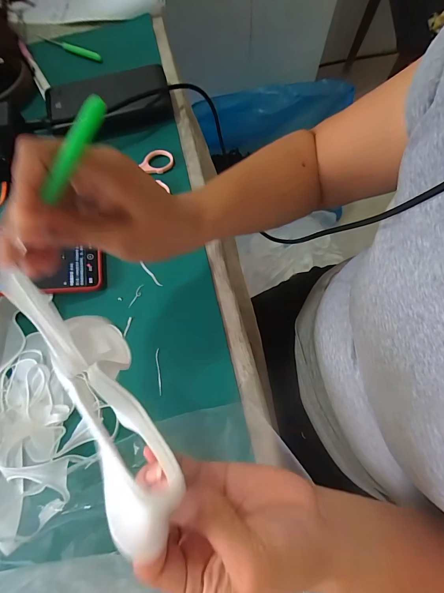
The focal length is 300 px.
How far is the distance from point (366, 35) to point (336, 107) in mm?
660

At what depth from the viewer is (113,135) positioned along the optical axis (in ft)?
1.28

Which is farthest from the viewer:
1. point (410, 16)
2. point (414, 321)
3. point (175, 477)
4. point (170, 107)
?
point (410, 16)

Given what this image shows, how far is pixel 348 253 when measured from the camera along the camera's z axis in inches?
35.58

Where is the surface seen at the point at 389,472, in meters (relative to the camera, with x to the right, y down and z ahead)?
(0.166, 0.174, 0.301)

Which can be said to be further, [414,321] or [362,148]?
[362,148]

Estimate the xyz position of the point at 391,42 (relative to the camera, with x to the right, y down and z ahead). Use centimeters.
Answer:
(75.0, -112.4, 134.4)

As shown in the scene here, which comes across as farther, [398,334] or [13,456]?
[13,456]

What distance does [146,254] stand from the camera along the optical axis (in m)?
0.22

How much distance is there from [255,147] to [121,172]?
1.14 m

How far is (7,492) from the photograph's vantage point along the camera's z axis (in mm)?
290

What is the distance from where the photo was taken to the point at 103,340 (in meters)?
0.21

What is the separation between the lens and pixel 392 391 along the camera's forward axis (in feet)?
0.75

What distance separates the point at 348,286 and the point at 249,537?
0.909 feet

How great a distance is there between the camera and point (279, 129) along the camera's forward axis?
1.10 metres

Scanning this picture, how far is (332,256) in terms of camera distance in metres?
0.92

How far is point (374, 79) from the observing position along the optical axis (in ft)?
4.80

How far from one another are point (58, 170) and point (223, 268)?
7.95 inches

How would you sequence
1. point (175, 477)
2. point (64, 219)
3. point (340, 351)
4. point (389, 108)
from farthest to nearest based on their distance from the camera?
point (340, 351) → point (389, 108) → point (64, 219) → point (175, 477)

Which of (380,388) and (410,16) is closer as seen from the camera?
(380,388)

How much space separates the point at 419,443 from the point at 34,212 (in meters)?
0.29

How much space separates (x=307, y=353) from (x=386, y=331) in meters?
0.16

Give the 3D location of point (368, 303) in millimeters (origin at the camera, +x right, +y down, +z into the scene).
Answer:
(123, 5, 253)
